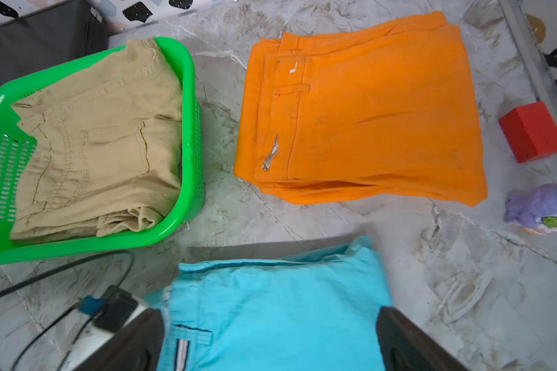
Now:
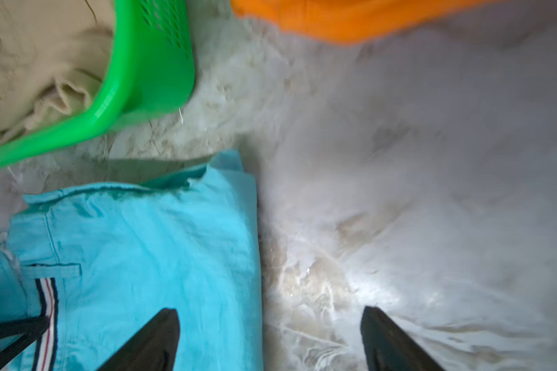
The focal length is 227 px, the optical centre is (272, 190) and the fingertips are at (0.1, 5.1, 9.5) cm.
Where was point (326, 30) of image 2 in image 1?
[284, 197]
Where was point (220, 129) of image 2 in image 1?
[216, 237]
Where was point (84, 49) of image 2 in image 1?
[152, 195]
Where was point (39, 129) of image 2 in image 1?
[104, 236]
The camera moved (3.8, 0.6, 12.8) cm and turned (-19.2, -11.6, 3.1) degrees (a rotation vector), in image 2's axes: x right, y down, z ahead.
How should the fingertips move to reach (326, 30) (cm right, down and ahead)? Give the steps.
Same point in image 1: (284, 197)
Lens distortion: small, but non-square pixels can throw off triangulation
Estimated depth ≈ 14.8 cm
Right of the camera ≈ 3.5 cm
Down from the camera ≈ -9.7 cm
Offset = (right, down, depth) − fingertips = (3.5, -9.7, 14.8) − (0.1, 5.1, 9.5) = (3.4, -14.8, 5.3) cm
Between the fingers? no
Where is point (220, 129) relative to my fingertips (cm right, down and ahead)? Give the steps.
Same point in image 1: (216, 237)
Lens distortion: small
Corrected for the turn = (216, 237) rotated by (19.2, 11.6, -3.1) degrees = (264, 161)
Disparity in x = 264 − 220 = 44 px
Pixels from centre = 264 − 272 = -8 px
Depth = (focal length × move right − pixels from centre × move ahead) / disparity = (227 × 3.8 − (-8) × 12.8) / 44 = (862.6 − (-102.4)) / 44 = 965 / 44 = 21.9 cm
Right of the camera ≈ -5.0 cm
Down from the camera ≈ -5.5 cm
Offset = (right, down, depth) − fingertips = (-5.0, -5.5, 21.9) − (0.1, 5.1, 9.5) = (-5.1, -10.6, 12.4) cm
Between the fingers? no
